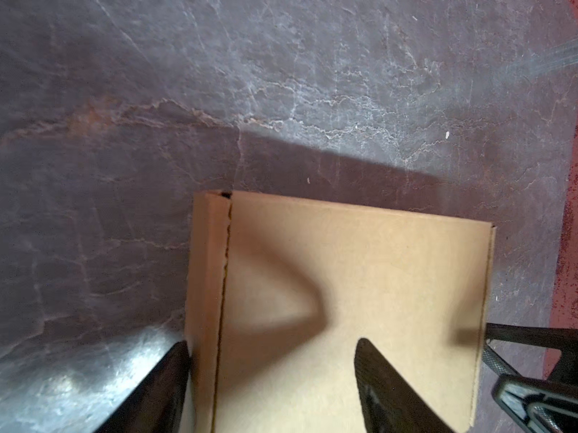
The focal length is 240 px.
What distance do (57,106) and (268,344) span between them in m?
0.113

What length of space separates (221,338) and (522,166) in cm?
45.2

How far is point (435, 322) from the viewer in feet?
0.500

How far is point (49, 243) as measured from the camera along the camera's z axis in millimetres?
85

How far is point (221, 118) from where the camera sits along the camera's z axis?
0.387 ft

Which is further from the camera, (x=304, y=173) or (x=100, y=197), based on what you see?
(x=304, y=173)

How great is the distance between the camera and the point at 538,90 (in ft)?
1.225

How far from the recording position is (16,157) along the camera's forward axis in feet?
0.256

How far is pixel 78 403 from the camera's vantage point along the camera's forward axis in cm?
9.3

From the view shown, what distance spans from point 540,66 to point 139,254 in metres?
0.543

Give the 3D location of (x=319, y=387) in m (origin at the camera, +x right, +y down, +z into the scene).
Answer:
(0.012, 0.068, 0.105)

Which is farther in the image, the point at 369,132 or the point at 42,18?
the point at 369,132

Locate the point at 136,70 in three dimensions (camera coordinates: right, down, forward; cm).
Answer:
(-6.4, -5.7, 9.6)

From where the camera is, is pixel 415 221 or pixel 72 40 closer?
pixel 72 40

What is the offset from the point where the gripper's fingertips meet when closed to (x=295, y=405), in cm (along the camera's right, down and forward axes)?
(1.0, 2.0, 0.4)

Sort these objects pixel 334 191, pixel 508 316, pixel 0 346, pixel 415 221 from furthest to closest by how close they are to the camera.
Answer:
pixel 508 316 > pixel 334 191 > pixel 415 221 > pixel 0 346

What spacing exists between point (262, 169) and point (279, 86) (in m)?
0.045

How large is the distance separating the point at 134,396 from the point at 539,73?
1.802 feet

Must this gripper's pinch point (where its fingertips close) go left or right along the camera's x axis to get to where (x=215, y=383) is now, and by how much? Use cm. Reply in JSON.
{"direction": "left", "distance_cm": 1.7}

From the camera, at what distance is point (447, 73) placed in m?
0.233

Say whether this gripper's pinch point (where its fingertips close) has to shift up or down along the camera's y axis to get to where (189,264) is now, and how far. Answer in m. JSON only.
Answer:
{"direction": "up", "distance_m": 0.029}

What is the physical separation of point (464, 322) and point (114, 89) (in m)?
0.232

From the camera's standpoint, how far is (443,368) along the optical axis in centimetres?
16.1

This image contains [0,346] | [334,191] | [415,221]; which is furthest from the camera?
[334,191]

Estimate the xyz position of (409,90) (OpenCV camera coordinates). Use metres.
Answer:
(0.096, -0.095, 0.203)

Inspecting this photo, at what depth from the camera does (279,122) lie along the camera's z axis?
13.7 cm

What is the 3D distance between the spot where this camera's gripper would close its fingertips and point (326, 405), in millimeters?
37
